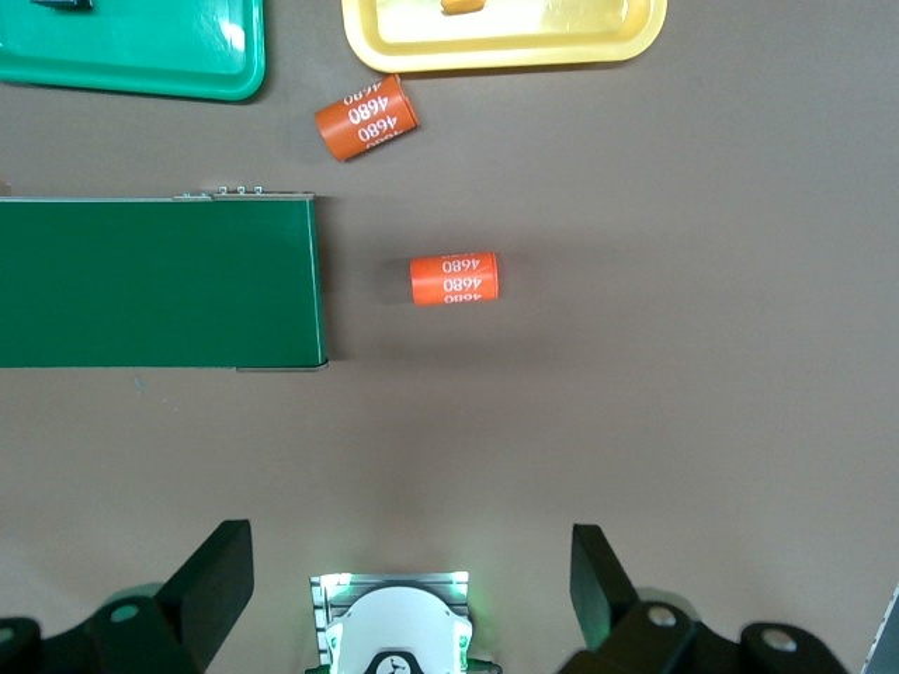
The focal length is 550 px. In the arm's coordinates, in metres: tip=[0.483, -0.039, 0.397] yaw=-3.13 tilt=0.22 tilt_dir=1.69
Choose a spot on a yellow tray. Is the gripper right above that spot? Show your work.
Yellow tray: pixel (401, 35)
Spot straight below the gripper: (427, 275)
Gap right in the picture ≈ -0.017 m
Gap up in the picture ≈ 0.205 m
Picture right, in the arm's axes = (cos(yaw), sin(yaw)) = (cos(-3.13), sin(-3.13)) = (-1.000, -0.012)
Picture up, in the arm's axes = (-sin(yaw), cos(yaw)) = (0.012, -1.000)
Move = gap right × picture right + gap up × picture up = -0.017 × (-1.000, -0.012) + 0.205 × (0.012, -1.000) = (0.019, -0.205) m
Goal = tip + move = (0.483, -0.039) + (0.019, -0.205) = (0.502, -0.244) m
Distance to move = √(0.019² + (-0.205)²) = 0.206 m
Lined up (within 0.02 m)? 0.206 ≥ 0.02, so no
